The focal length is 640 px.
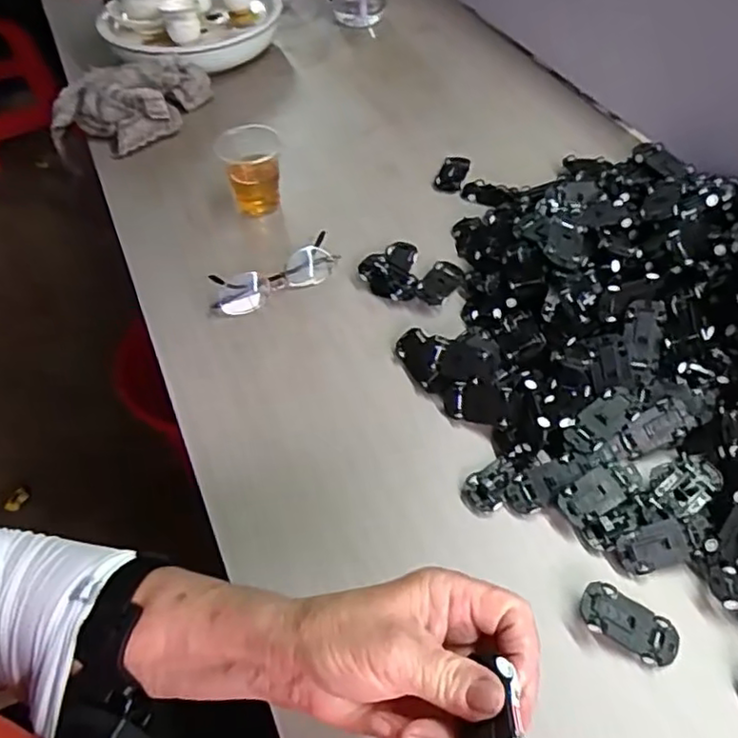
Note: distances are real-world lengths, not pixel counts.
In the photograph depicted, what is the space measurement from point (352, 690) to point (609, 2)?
1313mm

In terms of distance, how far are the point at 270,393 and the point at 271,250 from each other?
0.168 meters

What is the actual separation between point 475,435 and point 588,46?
3.698 feet

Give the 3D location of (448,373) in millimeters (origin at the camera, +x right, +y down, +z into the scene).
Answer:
(65, 4, 528)

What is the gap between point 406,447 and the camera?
51.4 cm

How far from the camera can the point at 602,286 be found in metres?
0.516

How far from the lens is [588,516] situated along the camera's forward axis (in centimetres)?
44.9

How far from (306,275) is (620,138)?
1.443ft

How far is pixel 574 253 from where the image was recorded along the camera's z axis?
0.529 m

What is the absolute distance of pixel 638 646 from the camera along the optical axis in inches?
15.58

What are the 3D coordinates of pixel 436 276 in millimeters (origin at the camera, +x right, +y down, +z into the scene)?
(65, -89, 618)

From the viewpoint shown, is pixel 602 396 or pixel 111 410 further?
pixel 111 410

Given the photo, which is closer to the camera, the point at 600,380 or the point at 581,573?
the point at 581,573

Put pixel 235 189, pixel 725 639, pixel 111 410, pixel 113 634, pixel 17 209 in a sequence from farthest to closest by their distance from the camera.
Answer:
pixel 17 209 → pixel 111 410 → pixel 235 189 → pixel 725 639 → pixel 113 634

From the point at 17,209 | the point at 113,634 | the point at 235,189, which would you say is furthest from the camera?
the point at 17,209

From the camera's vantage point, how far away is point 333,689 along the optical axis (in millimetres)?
282

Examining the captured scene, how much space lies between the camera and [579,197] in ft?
1.960

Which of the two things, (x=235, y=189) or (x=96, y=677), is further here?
(x=235, y=189)

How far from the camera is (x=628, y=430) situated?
0.486 m

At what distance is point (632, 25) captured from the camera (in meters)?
1.233

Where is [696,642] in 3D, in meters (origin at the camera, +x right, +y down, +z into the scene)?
(0.211, 0.176, 0.403)

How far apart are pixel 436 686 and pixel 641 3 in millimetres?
1308

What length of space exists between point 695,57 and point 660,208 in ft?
3.048
